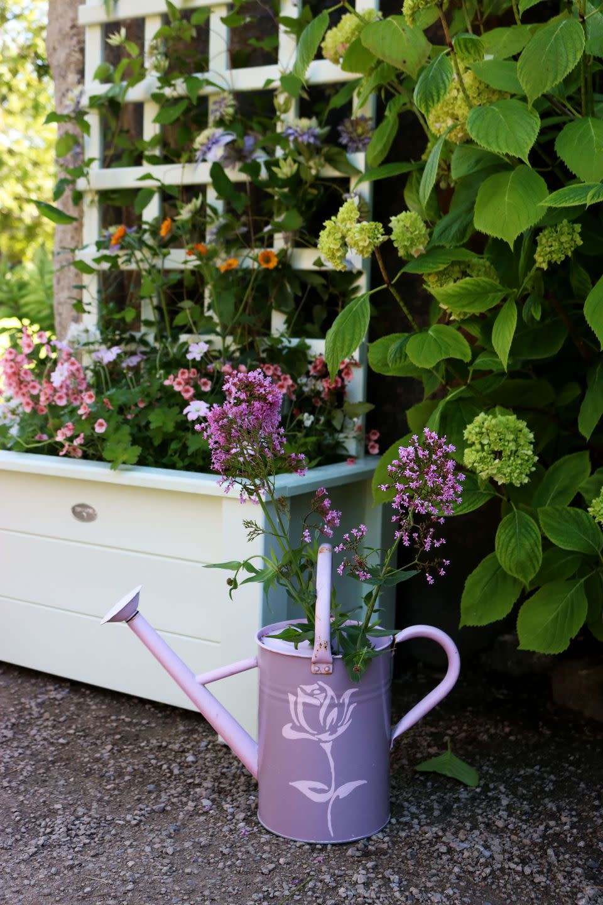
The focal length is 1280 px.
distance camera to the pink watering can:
1.6 m
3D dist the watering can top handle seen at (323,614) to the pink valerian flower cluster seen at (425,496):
0.2 m
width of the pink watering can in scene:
0.4 m
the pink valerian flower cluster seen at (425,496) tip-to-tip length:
0.2 m
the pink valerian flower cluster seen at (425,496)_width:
0.1 m
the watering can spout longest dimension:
0.3 m
